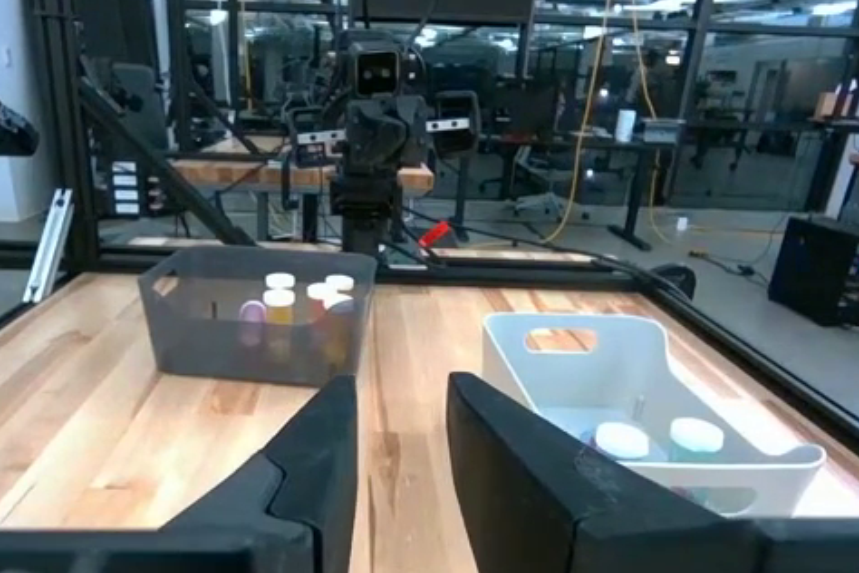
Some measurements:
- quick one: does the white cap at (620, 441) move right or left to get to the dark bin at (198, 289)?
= left
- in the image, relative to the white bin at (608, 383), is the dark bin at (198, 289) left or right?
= left
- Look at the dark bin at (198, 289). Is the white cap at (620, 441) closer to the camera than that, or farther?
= closer
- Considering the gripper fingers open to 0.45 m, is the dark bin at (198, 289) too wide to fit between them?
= Nope
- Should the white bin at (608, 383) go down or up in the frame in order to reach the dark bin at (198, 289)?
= up
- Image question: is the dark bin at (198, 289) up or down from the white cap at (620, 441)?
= up
